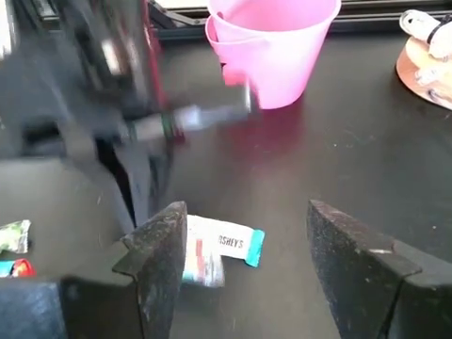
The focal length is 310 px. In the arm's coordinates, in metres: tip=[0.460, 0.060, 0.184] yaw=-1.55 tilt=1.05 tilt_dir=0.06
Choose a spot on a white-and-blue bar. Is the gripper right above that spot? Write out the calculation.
White-and-blue bar: at (232, 246)
Spot straight below the gripper: (241, 330)
Gap right in the image ≈ -0.007 m
Gap up in the image ≈ 0.069 m
Image right, in the arm's axes = (cos(yaw), sin(yaw)) = (cos(-1.55), sin(-1.55)) = (0.021, -1.000)
Image up, in the arm's axes = (-sin(yaw), cos(yaw)) = (1.000, 0.021)
Move = gap right · image right + gap up · image up = -0.007 · (0.021, -1.000) + 0.069 · (1.000, 0.021) = (0.069, 0.008) m
Goal = tip + move = (0.460, 0.060) + (0.069, 0.008) = (0.529, 0.068) m
Length of the move = √(0.069² + 0.008²) = 0.069 m
Lined up (within 0.02 m)? 0.069 ≥ 0.02, so no
